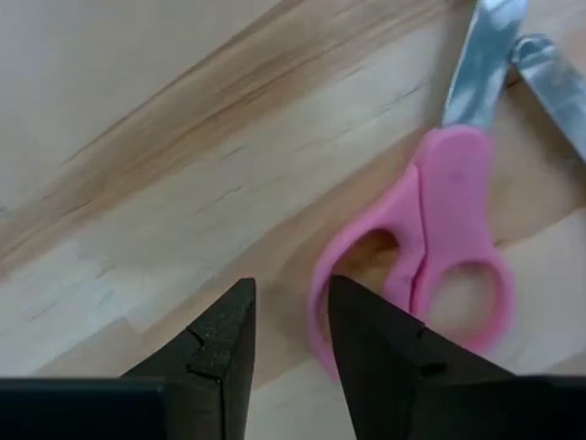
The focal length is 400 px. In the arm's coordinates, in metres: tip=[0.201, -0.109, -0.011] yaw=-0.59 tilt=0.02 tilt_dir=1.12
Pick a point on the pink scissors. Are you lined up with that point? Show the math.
Pink scissors: at (429, 212)
Where the gripper would land: (292, 283)
Gap right in the picture ≈ 0.035 m
Gap up in the picture ≈ 0.023 m
Picture right, in the arm's axes = (cos(yaw), sin(yaw)) = (cos(-0.59), sin(-0.59)) = (0.831, -0.556)
Picture up, in the arm's axes = (-sin(yaw), cos(yaw)) = (0.556, 0.831)
Move = gap right × picture right + gap up × picture up = 0.035 × (0.831, -0.556) + 0.023 × (0.556, 0.831) = (0.042, 0.000) m
Goal = tip + move = (0.201, -0.109) + (0.042, 0.000) = (0.243, -0.109) m
Distance to move = √(0.042² + 0.000²) = 0.042 m
Lined up (within 0.02 m)? 0.042 ≥ 0.02, so no
